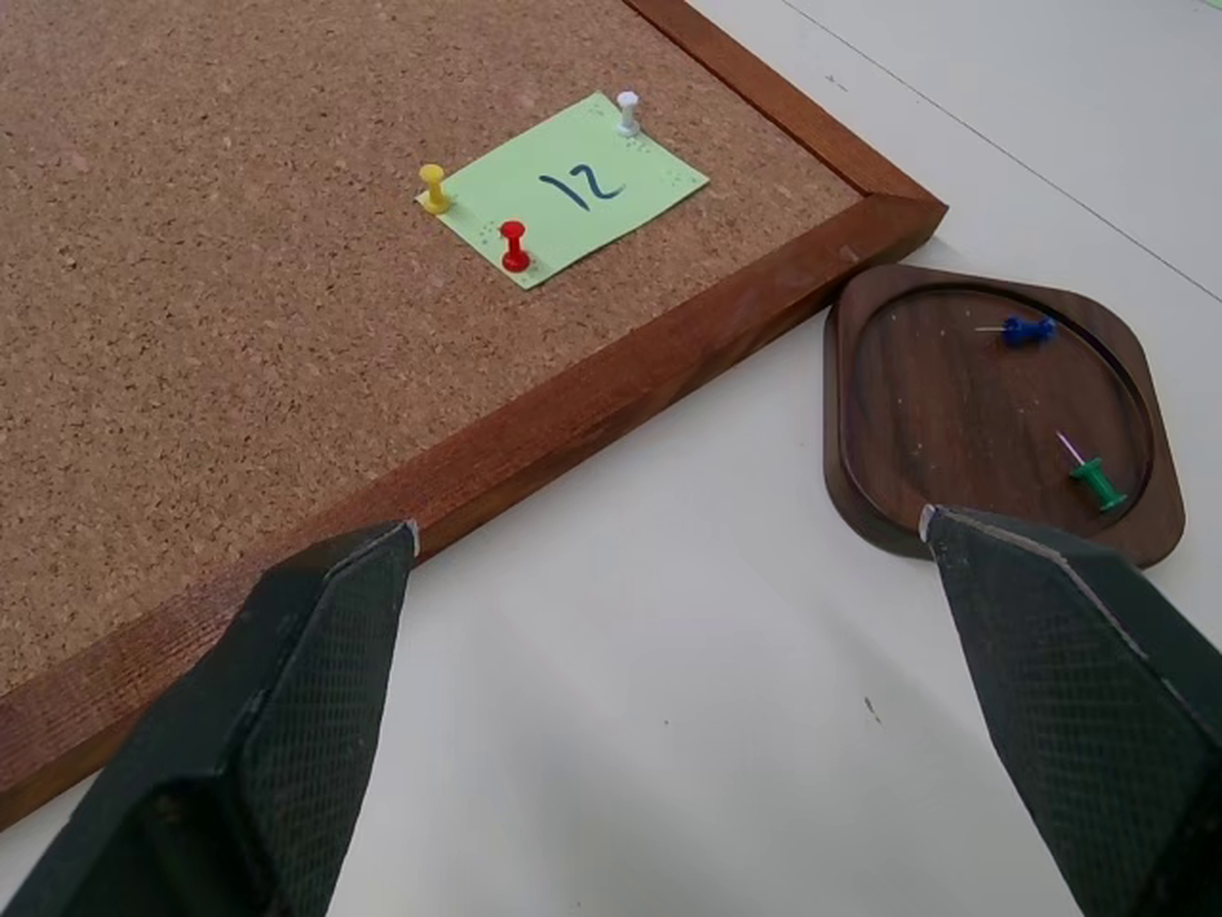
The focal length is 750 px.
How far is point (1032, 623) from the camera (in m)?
0.08
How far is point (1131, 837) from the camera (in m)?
0.06
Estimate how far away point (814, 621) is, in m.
0.18
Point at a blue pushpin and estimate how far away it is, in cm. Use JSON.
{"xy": [1030, 331], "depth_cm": 20.9}
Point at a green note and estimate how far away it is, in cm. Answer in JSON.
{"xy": [566, 188], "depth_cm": 22.4}
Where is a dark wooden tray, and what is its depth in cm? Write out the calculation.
Pixel: (936, 404)
Edge pixels: (823, 408), (1160, 420)
Apparent size = sqrt((1160 - 823)**2 + (420 - 408)**2) = 337 px
Physical size ~ 9.2 cm
Distance = focal length * physical size / apparent size = 750 * 9.2 / 337 = 20.5 cm
